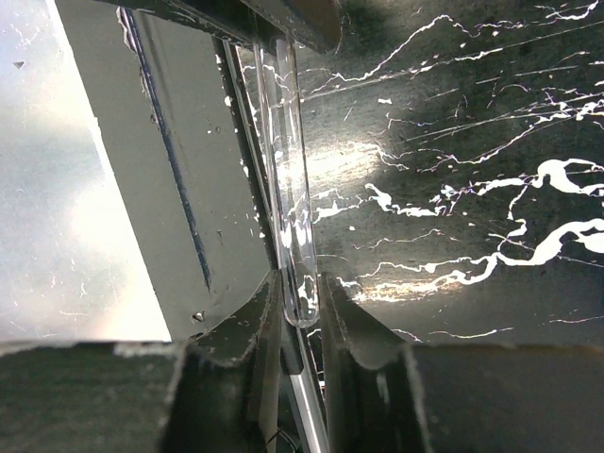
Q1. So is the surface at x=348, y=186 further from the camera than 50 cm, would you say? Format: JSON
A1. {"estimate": false}

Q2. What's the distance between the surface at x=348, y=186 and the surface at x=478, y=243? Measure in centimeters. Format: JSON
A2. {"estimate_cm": 9.2}

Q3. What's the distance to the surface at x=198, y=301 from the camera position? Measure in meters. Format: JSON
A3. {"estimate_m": 0.317}

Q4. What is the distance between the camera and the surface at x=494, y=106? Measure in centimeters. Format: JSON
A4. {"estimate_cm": 21.4}

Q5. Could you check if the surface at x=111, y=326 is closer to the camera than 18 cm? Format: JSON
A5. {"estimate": false}

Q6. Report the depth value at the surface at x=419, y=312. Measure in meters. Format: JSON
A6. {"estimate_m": 0.264}

